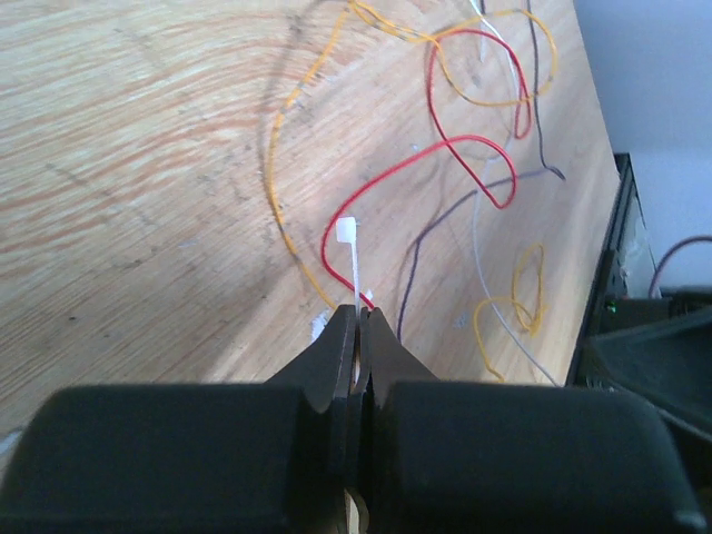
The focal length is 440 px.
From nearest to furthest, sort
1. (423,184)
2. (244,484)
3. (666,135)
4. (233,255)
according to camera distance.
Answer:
(244,484) → (233,255) → (423,184) → (666,135)

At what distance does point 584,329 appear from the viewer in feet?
1.441

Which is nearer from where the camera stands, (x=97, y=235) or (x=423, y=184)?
(x=97, y=235)

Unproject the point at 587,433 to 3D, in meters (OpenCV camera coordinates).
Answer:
(0.017, 0.012, 0.032)

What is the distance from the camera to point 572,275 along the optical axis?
0.426 meters

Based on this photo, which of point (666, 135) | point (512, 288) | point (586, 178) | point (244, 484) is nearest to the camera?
point (244, 484)

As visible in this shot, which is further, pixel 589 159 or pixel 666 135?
pixel 666 135

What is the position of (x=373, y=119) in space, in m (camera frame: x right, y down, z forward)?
(0.009, -0.075, 0.221)

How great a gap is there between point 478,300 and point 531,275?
0.091m

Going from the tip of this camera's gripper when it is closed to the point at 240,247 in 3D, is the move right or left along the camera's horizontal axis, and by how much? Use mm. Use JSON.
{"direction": "left", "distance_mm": 36}

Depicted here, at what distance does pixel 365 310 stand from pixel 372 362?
4.3 cm

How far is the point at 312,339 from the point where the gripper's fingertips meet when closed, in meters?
0.035

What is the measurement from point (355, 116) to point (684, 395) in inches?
6.73

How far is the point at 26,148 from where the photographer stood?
0.114 m

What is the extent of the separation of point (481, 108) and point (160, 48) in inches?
9.03

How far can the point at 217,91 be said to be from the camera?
157 millimetres

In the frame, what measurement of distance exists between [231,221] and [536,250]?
0.930 feet

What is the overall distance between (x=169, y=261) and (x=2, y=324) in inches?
1.80

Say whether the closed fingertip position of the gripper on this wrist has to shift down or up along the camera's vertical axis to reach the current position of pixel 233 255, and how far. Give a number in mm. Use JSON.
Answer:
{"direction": "up", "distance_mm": 23}

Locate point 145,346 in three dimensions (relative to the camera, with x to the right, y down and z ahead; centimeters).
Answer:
(-6.5, 2.4, 13.3)

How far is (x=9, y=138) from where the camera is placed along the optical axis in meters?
0.112

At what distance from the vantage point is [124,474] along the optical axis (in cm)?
3.0

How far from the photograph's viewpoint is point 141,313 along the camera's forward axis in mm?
133

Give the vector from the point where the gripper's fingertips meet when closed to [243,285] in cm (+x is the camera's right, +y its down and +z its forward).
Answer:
(-3.5, -1.2, 0.9)

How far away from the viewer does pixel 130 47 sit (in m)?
0.136

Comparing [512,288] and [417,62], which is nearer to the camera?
[417,62]

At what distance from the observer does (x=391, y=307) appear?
219 mm
